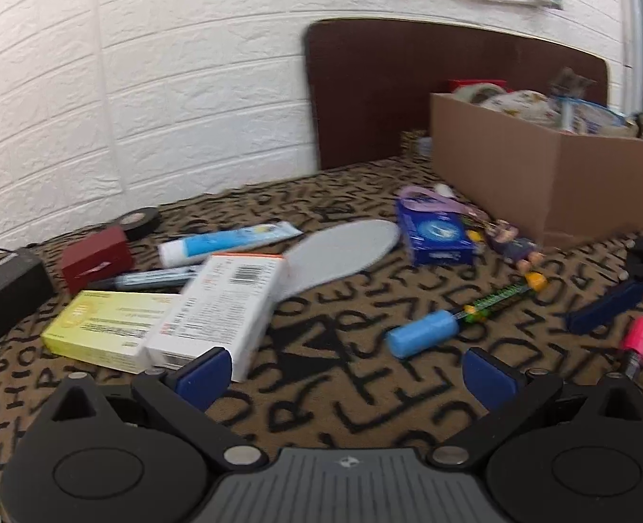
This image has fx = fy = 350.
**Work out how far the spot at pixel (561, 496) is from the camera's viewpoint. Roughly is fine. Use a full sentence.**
The estimated depth of the spot at pixel (561, 496) from the camera is 4 cm.

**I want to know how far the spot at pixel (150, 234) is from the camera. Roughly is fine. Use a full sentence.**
The depth at the spot at pixel (150, 234) is 39 cm.

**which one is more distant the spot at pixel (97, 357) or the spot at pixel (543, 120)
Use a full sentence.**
Between the spot at pixel (543, 120) and the spot at pixel (97, 357), the one that lies farther from the camera is the spot at pixel (543, 120).

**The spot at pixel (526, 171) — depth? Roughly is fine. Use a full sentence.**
The camera sees the spot at pixel (526, 171) at a depth of 26 cm.

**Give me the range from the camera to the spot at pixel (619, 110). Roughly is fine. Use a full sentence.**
In this image, the depth of the spot at pixel (619, 110) is roughly 74 cm.

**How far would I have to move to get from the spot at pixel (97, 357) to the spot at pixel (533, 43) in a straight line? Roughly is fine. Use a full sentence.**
Measured point to point, the spot at pixel (97, 357) and the spot at pixel (533, 43) are 83 cm apart.

